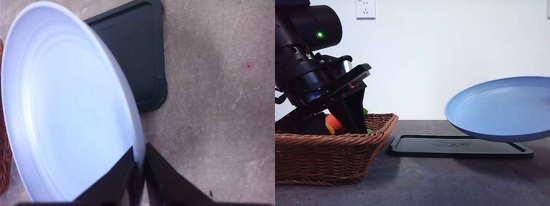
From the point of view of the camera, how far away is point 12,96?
0.691 ft

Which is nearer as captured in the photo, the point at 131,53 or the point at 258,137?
the point at 258,137

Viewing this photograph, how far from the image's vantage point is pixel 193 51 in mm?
227

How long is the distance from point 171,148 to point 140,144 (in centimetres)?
12.2

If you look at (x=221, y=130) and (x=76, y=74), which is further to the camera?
(x=221, y=130)

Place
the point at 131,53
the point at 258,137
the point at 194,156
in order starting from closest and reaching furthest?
the point at 258,137, the point at 194,156, the point at 131,53

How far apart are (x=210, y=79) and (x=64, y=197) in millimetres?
189

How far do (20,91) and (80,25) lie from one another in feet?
0.484

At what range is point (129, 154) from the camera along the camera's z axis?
105 millimetres

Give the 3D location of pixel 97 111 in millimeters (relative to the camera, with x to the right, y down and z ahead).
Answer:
(-34, 7, 150)

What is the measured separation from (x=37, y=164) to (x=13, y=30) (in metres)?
0.135

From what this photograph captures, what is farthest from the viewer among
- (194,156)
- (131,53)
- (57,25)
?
(131,53)

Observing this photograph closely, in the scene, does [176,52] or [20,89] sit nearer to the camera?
[20,89]

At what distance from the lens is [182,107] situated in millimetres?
218

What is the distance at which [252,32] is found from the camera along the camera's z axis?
0.663 ft

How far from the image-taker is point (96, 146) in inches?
6.30

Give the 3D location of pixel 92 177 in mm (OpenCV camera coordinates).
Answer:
(-41, 64, 166)

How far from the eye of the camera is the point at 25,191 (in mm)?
295

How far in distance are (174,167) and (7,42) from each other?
0.662 feet

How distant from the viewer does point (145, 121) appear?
0.768 ft

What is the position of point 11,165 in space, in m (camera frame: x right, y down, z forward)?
(-0.216, 0.105, 0.324)

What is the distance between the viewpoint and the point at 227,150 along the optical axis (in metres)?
0.188

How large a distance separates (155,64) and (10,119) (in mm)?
174
